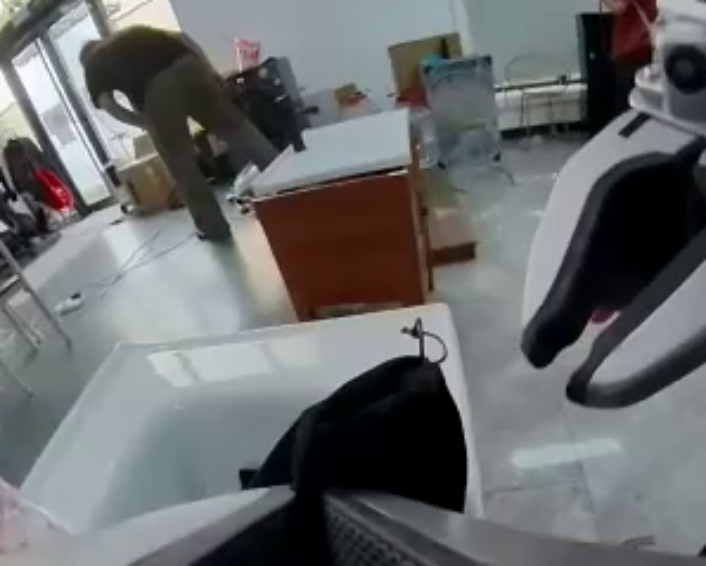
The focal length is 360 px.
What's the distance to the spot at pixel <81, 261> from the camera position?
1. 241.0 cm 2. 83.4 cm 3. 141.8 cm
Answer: 1.
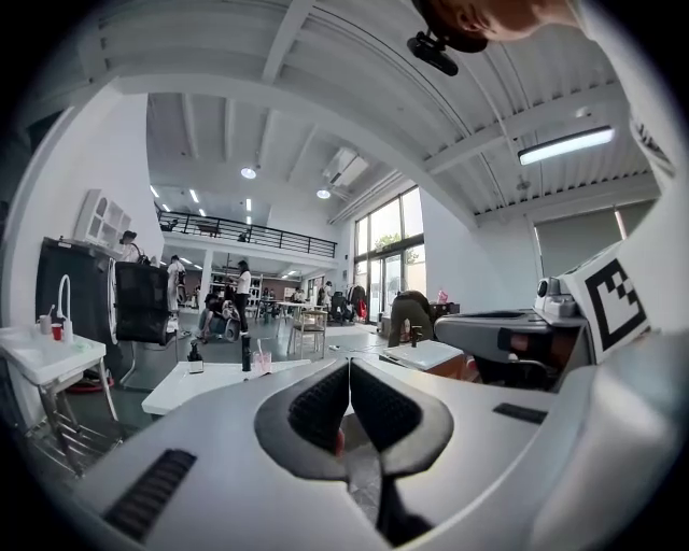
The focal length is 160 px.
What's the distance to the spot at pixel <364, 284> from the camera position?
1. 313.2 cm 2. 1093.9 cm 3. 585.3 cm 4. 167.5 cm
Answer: 3.
